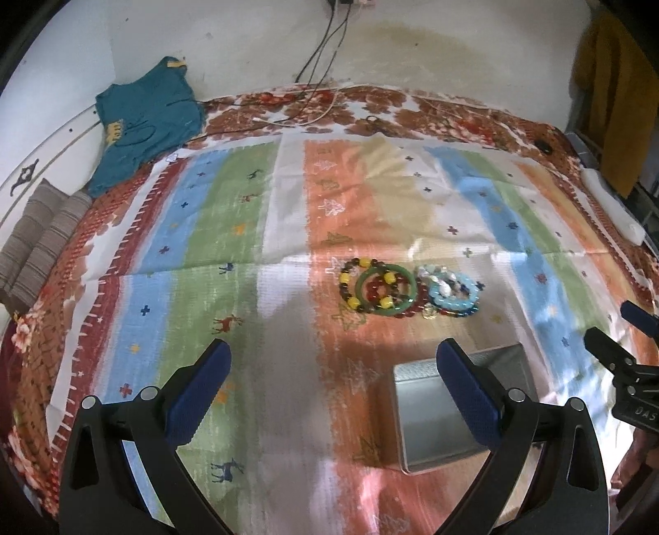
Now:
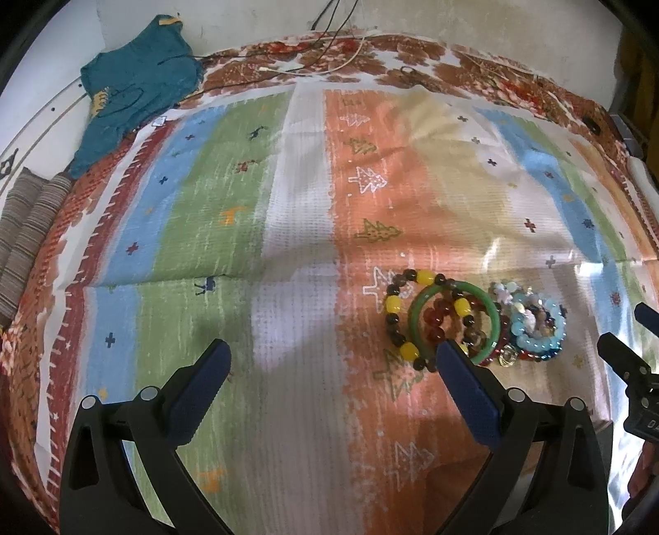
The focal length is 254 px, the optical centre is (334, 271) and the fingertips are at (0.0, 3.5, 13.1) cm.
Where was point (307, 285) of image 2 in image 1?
[291, 266]
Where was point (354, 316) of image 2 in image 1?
[319, 285]
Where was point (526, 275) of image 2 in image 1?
[446, 262]
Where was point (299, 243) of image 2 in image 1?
[286, 245]
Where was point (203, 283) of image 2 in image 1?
[225, 266]
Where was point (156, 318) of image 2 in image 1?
[187, 291]
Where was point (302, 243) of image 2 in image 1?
[288, 245]
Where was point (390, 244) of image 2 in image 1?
[343, 244]
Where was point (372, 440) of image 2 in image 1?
[331, 353]
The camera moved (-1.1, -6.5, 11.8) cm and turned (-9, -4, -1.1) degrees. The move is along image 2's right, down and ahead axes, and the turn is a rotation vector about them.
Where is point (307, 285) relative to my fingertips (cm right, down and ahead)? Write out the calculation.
Same point in image 1: (291, 266)
Lens distortion: small
Corrected for the turn = (291, 266) rotated by (9, 4, 1.1) degrees = (309, 225)
Shift in y = 225 - 285 = -60 px
Pixels from centre = 225 - 271 = -46 px
Depth = (focal length · move down - pixels from centre · move ahead) / shift = (254 · (-6.5) - (-46) · 11.8) / (-60) = (-1651 - (-542.8)) / (-60) = -1108.2 / (-60) = 18.5 cm
Right of the camera = (x - centre x) · depth / focal length = (307 - 334) · 18.5 / 254 = -2.0 cm
Down from the camera = (y - centre y) · depth / focal length = (285 - 271) · 18.5 / 254 = 1.0 cm
Offset = (right, down, depth) - fingertips = (-2.0, 1.0, 18.5) - (0.0, 3.5, 13.1) = (-2.0, -2.5, 5.4) cm
If I closed now, would that point be between the fingertips? no
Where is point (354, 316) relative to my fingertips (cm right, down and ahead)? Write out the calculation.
Same point in image 1: (319, 285)
Lens distortion: small
Corrected for the turn = (319, 285) rotated by (9, 4, 1.1) degrees = (337, 245)
Shift in y = 245 - 316 = -71 px
Pixels from centre = 245 - 271 = -26 px
Depth = (focal length · move down - pixels from centre · move ahead) / shift = (254 · (-6.5) - (-26) · 11.8) / (-71) = (-1651 - (-306.8)) / (-71) = -1344.2 / (-71) = 18.9 cm
Right of the camera = (x - centre x) · depth / focal length = (354 - 334) · 18.9 / 254 = 1.5 cm
Down from the camera = (y - centre y) · depth / focal length = (316 - 271) · 18.9 / 254 = 3.3 cm
Offset = (right, down, depth) - fingertips = (1.5, 3.3, 18.9) - (0.0, 3.5, 13.1) = (1.5, -0.2, 5.8) cm
If I closed now, would that point be between the fingertips? no
